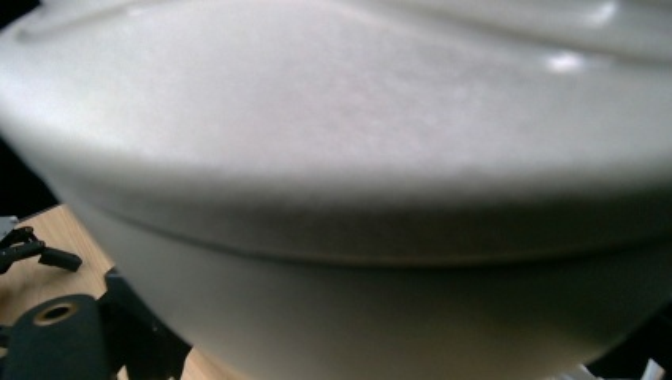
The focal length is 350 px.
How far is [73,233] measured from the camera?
0.457 meters

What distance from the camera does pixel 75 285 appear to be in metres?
0.395

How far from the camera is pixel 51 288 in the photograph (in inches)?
15.42

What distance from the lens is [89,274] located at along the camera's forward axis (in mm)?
406

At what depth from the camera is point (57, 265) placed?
39.6cm

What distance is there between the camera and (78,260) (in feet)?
1.320
